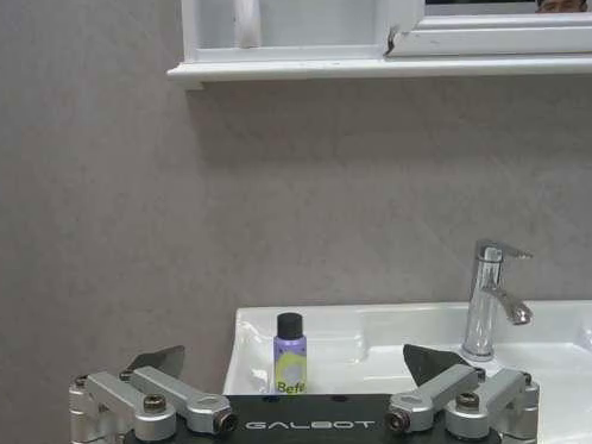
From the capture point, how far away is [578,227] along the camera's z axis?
2.656 feet

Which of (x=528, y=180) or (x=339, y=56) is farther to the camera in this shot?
(x=528, y=180)

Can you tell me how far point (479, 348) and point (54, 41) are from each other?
822mm

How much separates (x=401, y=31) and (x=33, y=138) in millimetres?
581

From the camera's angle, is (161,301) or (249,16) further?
(161,301)

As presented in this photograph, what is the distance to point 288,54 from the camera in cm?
64.3

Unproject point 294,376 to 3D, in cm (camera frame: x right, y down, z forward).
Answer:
(-0.2, 20.1, 60.0)

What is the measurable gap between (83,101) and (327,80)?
1.266 feet

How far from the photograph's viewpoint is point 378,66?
2.080 feet

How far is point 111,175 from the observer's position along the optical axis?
75.4 centimetres

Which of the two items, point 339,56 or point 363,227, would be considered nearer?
point 339,56

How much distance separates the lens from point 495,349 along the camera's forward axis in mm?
780

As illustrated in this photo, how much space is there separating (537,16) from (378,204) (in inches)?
13.13

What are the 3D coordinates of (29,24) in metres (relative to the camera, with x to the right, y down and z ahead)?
(-0.411, -0.304, 0.711)

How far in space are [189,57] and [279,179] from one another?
0.233m

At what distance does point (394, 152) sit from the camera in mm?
771

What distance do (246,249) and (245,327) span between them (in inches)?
5.13

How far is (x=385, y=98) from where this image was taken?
0.756 metres

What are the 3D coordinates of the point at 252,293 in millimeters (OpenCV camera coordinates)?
(-75, 123, 799)

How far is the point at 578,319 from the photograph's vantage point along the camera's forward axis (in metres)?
0.804

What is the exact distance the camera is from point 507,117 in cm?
77.2
